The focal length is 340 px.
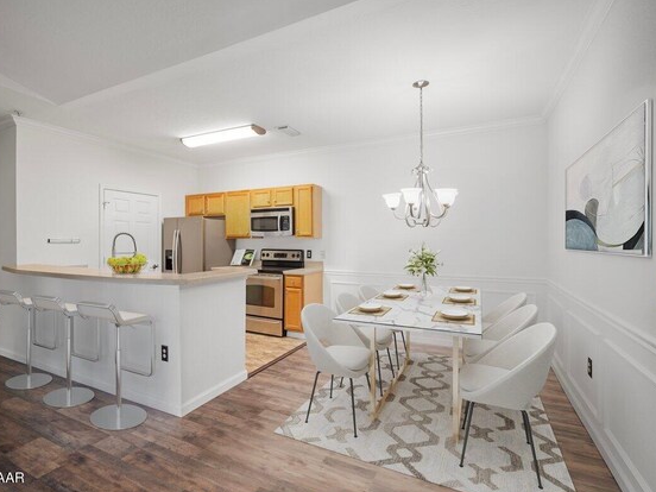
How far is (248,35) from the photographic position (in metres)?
2.23

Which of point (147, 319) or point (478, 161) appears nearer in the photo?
point (147, 319)

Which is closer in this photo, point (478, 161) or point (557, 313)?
point (557, 313)

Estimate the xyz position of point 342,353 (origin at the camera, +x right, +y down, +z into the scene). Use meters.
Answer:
(0.11, 0.82, 2.62)

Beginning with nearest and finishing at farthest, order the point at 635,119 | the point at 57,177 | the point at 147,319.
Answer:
the point at 635,119 < the point at 147,319 < the point at 57,177

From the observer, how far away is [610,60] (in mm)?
2123

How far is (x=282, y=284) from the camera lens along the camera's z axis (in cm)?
467

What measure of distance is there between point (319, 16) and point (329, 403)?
2714 mm

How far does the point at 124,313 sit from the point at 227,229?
2.94m

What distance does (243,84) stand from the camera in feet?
9.69

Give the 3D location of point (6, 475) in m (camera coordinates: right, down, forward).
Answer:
(-1.81, 1.29, 1.82)

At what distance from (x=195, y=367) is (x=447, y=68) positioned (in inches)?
123

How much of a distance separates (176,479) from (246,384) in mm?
1265

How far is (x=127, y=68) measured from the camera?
2668 mm

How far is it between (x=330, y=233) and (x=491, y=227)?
2072mm

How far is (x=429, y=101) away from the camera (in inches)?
136

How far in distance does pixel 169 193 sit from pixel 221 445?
4310 mm

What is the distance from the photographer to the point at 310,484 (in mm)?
1856

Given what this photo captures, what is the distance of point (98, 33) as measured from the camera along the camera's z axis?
2287 mm

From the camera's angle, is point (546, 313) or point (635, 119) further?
point (546, 313)

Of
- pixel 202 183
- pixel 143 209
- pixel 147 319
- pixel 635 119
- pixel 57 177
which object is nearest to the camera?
pixel 635 119

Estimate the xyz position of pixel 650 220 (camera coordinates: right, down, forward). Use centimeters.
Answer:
(145, -12, 165)

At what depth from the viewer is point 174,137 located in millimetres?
4367
